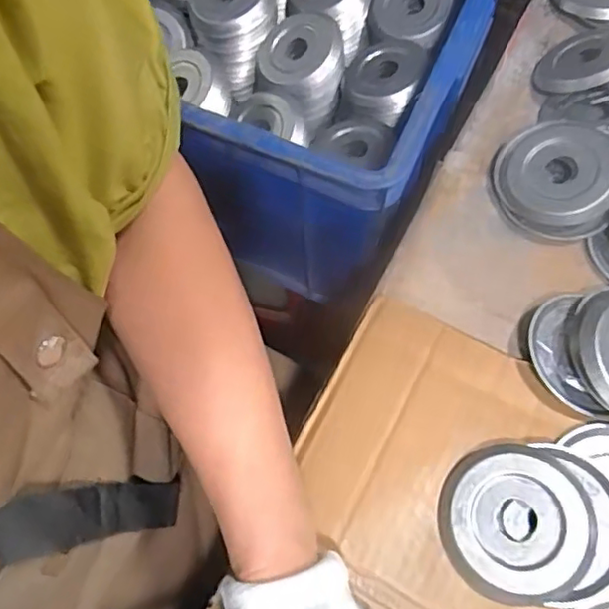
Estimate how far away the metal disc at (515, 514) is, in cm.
35.7
